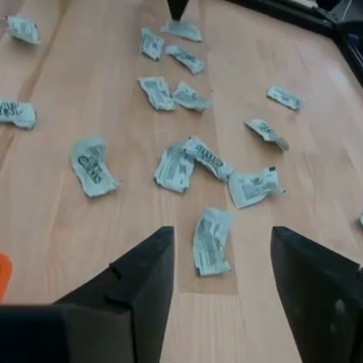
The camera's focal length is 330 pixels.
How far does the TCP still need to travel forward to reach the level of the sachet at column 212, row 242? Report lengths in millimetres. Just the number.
130

